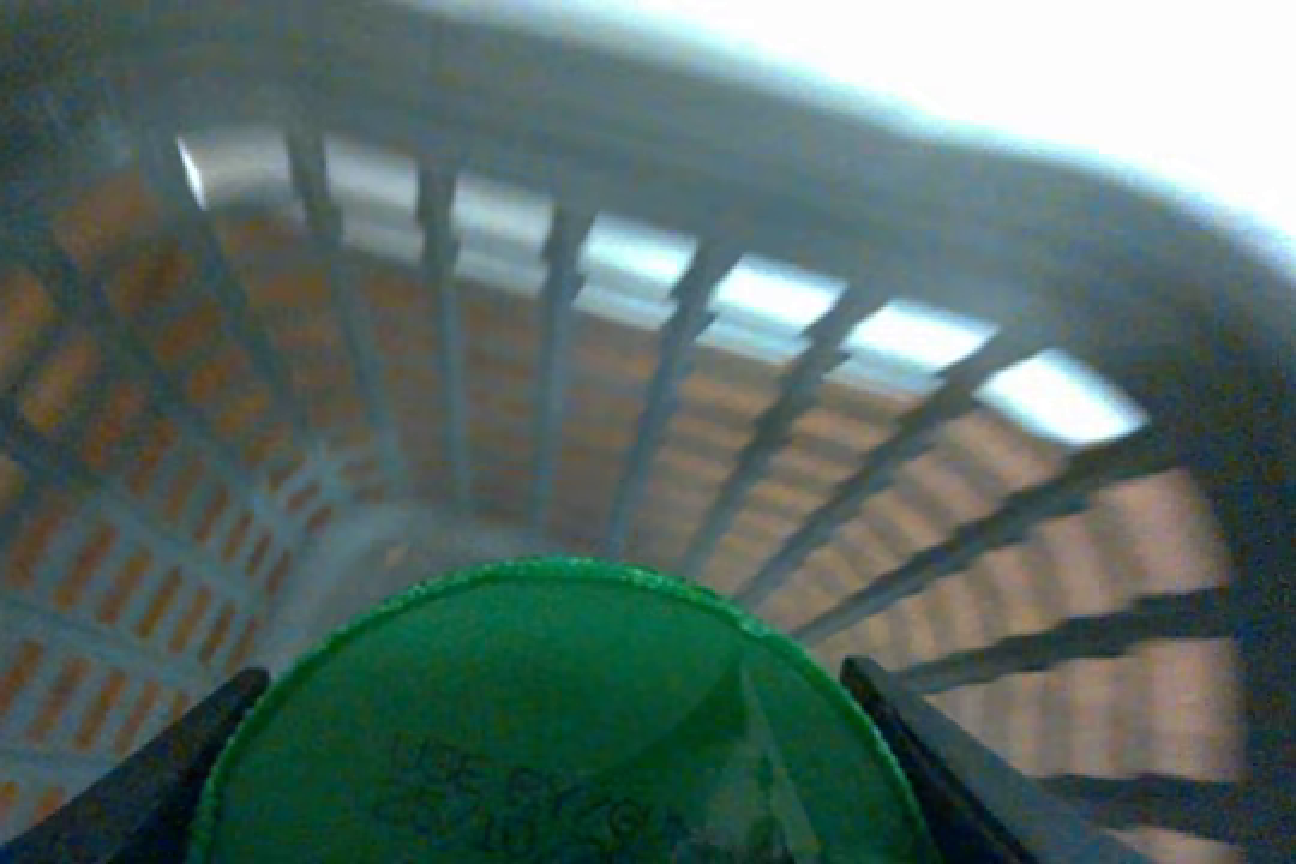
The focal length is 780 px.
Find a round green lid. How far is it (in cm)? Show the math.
Location: (562, 697)
Edge pixels: (250, 710), (862, 710)
Size in pixels = 862 - 250 = 612 px
Physical size ~ 5.6 cm
Depth = focal length * physical size / size in pixels = 780 * 5.6 / 612 = 7.1 cm
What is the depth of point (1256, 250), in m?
0.149
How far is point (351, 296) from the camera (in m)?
0.239
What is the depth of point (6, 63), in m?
0.174
